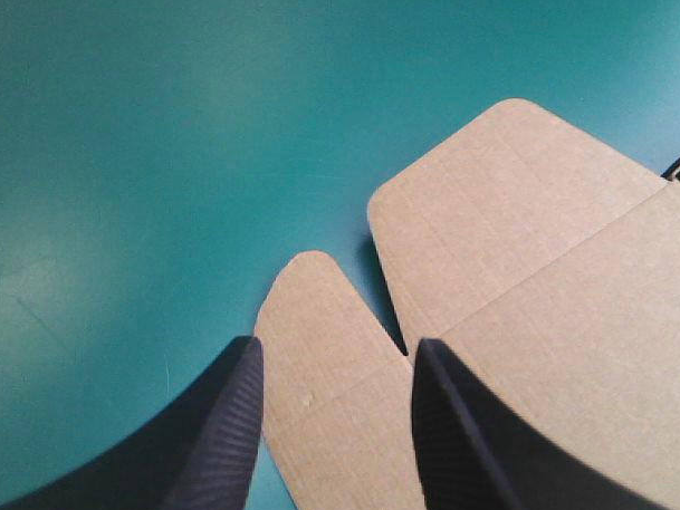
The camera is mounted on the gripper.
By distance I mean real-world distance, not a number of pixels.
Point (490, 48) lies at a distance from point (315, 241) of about 222 millimetres.
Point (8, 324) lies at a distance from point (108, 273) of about 66 millimetres.
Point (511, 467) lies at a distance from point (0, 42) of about 504 millimetres.
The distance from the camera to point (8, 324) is 350 millimetres.
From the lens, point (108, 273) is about 367 millimetres away.
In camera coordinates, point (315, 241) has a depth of 380 millimetres.
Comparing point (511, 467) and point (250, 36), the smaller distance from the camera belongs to point (511, 467).
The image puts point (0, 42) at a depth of 434 millimetres.
